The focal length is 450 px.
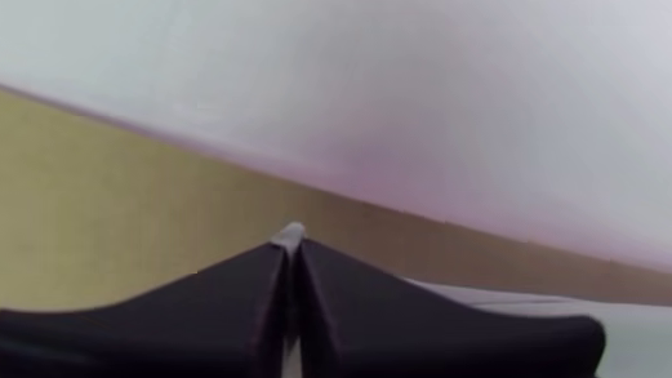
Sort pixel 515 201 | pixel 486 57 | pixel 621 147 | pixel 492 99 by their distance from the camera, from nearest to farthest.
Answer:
pixel 486 57 → pixel 492 99 → pixel 621 147 → pixel 515 201

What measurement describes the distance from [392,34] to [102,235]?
152mm

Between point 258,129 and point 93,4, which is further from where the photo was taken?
point 258,129

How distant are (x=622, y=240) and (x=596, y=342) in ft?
1.245

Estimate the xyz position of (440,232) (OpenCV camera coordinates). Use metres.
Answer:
(0.063, 0.027, 0.265)

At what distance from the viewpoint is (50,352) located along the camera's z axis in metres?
0.036

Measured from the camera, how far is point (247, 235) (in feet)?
0.689

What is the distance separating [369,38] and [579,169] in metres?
0.173

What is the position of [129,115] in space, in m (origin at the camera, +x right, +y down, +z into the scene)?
(-0.106, -0.036, 0.210)

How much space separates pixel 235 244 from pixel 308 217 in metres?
0.043

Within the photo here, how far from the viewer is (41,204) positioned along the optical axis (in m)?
0.169

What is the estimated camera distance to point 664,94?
0.666 ft

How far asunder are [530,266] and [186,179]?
231 millimetres

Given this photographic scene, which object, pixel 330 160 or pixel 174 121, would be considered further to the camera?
pixel 330 160

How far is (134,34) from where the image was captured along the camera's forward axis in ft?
0.559

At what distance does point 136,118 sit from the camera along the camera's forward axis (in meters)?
0.212

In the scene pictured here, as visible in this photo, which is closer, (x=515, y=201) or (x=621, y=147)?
(x=621, y=147)

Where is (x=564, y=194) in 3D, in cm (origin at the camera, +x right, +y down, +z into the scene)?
(15.8, 0.8, 28.0)

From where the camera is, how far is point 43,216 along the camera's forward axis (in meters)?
0.167

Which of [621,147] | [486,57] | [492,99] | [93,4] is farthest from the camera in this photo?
[621,147]

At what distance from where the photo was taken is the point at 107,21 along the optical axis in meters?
0.163

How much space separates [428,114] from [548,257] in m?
0.166

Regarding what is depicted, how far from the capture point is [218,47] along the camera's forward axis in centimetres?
17.9
